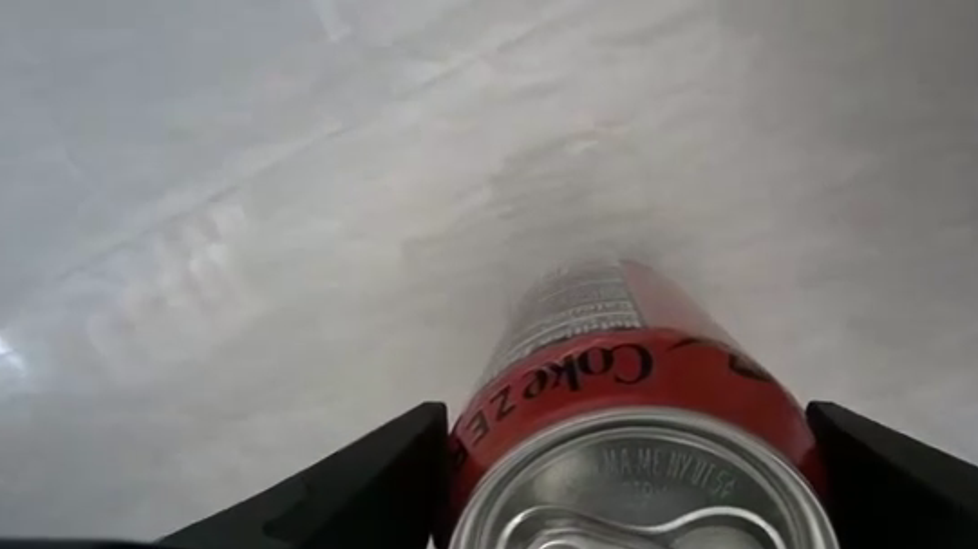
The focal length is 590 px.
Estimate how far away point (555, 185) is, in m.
0.186
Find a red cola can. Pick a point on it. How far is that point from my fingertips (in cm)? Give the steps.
Where the fingertips would meet: at (599, 433), depth ≈ 11.0 cm
Red cola can: at (635, 535), depth ≈ 7.8 cm
Forward = object depth - fingertip depth = 7.8 - 11.0 = -3.2 cm
Right of the fingertips ≈ 0.2 cm
Down from the fingertips ≈ 0.8 cm
Distance = √(forward² + right² + down²) = √((-3.2)² + 0.2² + 0.8²) = 3.3 cm
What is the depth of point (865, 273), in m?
0.194
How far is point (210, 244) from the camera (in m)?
0.187
